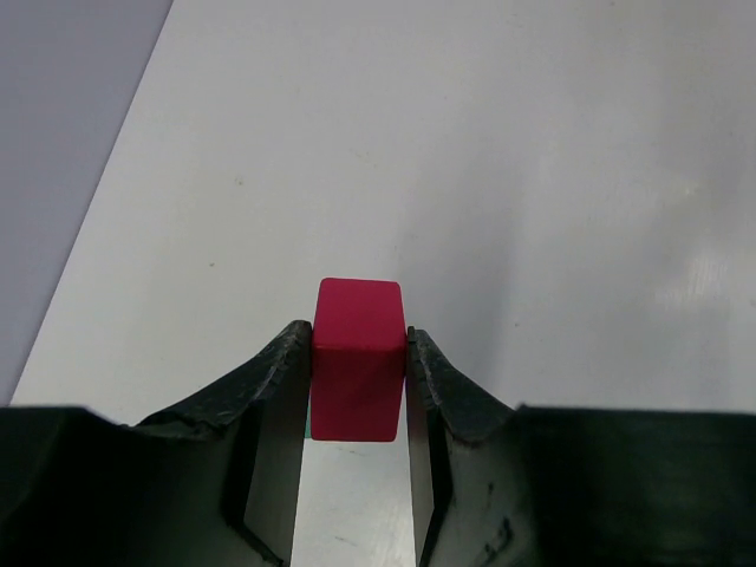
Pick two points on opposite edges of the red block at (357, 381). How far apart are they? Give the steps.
Physical span: about 5.7 cm
Endpoints: (356, 439), (361, 280)
Span in pixels = sqrt((361 - 356)^2 + (439 - 280)^2) = 159 px
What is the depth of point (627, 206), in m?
0.39
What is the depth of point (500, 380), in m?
0.36
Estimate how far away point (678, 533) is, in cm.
2.9
